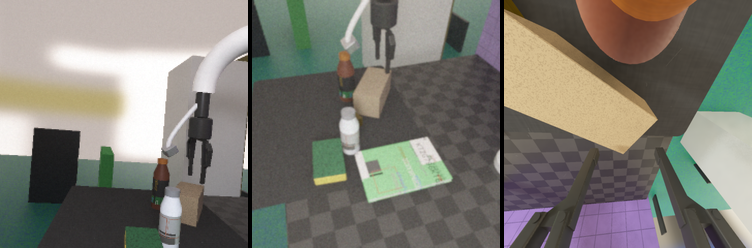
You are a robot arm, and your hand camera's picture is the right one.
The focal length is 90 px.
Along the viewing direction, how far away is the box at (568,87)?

Approximately 84 mm

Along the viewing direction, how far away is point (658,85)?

Approximately 157 mm

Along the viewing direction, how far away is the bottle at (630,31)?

Approximately 29 mm

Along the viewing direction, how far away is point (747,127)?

Approximately 779 mm

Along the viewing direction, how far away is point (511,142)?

Approximately 197 mm

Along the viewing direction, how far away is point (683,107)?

Approximately 185 mm

